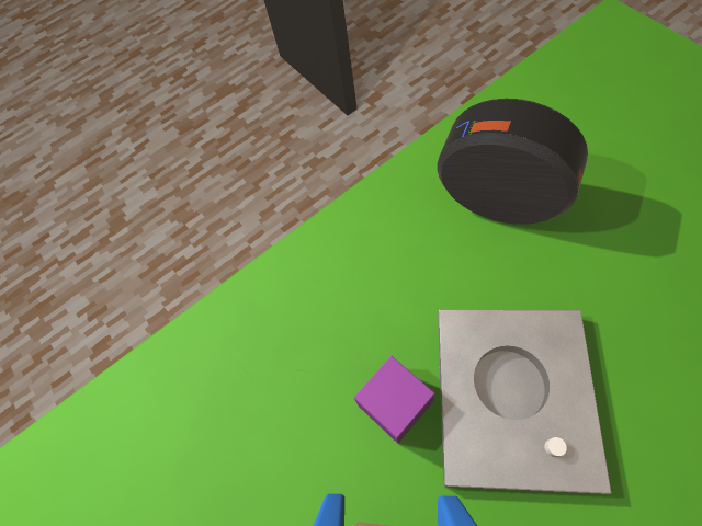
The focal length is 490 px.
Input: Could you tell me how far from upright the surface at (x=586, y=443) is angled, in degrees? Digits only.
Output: 90
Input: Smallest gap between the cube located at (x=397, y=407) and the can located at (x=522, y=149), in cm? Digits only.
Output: 11.9
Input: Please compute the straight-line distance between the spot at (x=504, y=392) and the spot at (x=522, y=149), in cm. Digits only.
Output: 14.0
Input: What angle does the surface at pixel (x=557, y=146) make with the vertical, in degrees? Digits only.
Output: 60
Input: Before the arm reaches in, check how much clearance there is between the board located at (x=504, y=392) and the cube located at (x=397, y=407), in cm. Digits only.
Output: 0.5
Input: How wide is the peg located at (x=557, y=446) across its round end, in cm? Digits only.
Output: 0.9
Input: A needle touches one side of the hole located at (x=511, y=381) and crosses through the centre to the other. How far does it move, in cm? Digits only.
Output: 4.2
